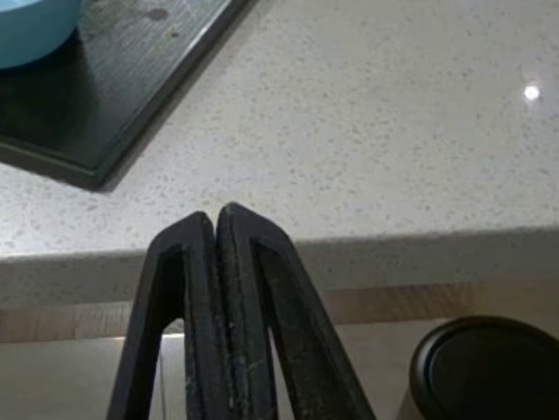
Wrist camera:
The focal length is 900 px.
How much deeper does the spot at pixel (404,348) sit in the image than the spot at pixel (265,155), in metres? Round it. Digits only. 0.99
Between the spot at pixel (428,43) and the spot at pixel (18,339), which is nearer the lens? spot at pixel (428,43)
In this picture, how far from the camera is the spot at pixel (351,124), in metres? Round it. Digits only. 0.51
